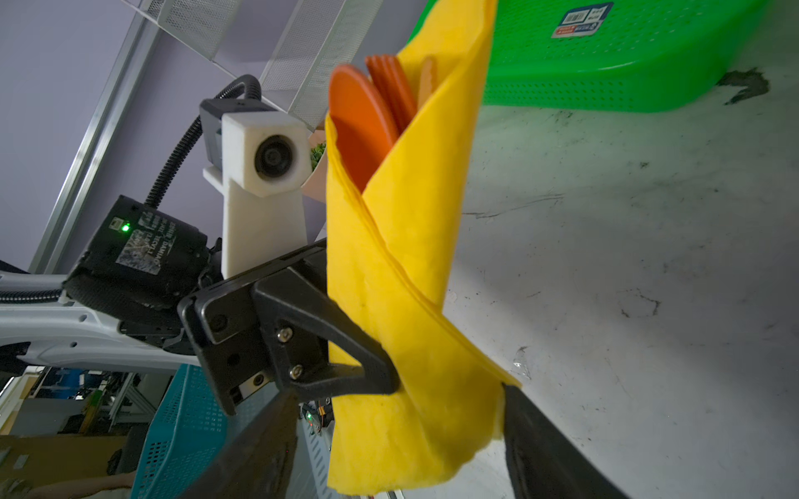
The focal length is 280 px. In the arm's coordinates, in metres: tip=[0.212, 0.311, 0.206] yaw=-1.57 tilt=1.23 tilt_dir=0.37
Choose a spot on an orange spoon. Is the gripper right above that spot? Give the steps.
Orange spoon: pixel (362, 118)
Going straight down, the gripper lands at: (419, 404)
Offset right in the image ≈ 0.034 m (measured parallel to the ground, though from here the point appears left of the landing spot)
Offset up in the image ≈ 0.066 m
Image right, in the arm's axes = (cos(yaw), sin(yaw)) = (cos(-1.57), sin(-1.57)) = (0.001, -1.000)
Image up, in the arm's axes = (-sin(yaw), cos(yaw)) = (1.000, 0.001)
Move = offset right × image right + offset up × image up = 0.034 × (0.001, -1.000) + 0.066 × (1.000, 0.001) = (0.066, -0.034) m
Target = tip + move = (0.212, 0.311) + (0.066, -0.034) = (0.278, 0.277) m
Length of the move = √(0.066² + (-0.034)²) = 0.074 m
Lined up (within 0.02 m)? 0.074 ≥ 0.02, so no
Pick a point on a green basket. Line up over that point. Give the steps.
Green basket: pixel (661, 49)
Going straight down, the gripper lands at: (419, 404)
Offset right in the image ≈ 0.134 m
Offset up in the image ≈ 0.160 m
Image right, in the arm's axes = (cos(yaw), sin(yaw)) = (cos(-1.57), sin(-1.57)) = (0.001, -1.000)
Image up, in the arm's axes = (-sin(yaw), cos(yaw)) = (1.000, 0.001)
Move = offset right × image right + offset up × image up = 0.134 × (0.001, -1.000) + 0.160 × (1.000, 0.001) = (0.160, -0.134) m
Target = tip + move = (0.212, 0.311) + (0.160, -0.134) = (0.372, 0.177) m
Length of the move = √(0.160² + (-0.134)²) = 0.209 m
Lined up to begin with (within 0.02 m)? 0.209 ≥ 0.02, so no
